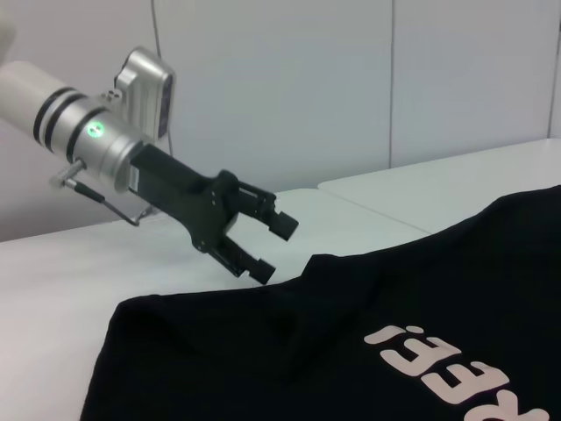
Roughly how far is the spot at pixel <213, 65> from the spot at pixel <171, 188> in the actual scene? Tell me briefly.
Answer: Just about 40.3 centimetres.
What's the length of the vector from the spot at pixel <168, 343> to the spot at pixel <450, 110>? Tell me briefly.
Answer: Roughly 77.1 centimetres.
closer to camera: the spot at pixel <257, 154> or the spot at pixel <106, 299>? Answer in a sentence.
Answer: Pretty sure it's the spot at pixel <106, 299>.
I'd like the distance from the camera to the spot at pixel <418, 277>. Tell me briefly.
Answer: Estimated at 52.0 centimetres.
